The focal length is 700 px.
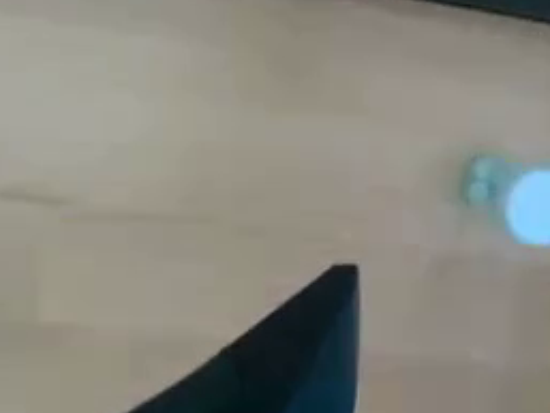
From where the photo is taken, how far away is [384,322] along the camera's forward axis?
0.955 ft

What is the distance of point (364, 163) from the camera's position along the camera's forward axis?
280 millimetres

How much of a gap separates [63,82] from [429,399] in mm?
197

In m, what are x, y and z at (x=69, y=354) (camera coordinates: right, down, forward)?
(-0.079, 0.058, 0.292)

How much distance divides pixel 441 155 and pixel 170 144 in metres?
0.109

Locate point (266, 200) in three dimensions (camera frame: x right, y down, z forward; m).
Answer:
(-0.002, -0.003, 0.282)

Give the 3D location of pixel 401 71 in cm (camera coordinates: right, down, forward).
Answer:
(5.2, -5.5, 27.3)

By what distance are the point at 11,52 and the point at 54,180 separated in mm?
50

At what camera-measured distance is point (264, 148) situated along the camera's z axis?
0.914ft

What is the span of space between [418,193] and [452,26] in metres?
0.070

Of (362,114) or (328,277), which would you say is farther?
(362,114)

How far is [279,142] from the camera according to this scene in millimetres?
278

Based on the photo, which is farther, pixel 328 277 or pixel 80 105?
pixel 80 105

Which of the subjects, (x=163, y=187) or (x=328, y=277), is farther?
(x=163, y=187)

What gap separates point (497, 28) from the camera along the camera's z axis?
0.887 ft

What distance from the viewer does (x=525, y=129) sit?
0.277 m

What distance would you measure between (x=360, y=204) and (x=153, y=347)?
10.1 centimetres

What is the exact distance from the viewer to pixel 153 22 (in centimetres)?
27.0

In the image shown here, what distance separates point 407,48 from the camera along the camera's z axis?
0.892ft

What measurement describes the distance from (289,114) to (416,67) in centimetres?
5.5

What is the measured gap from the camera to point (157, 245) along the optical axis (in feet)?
0.935
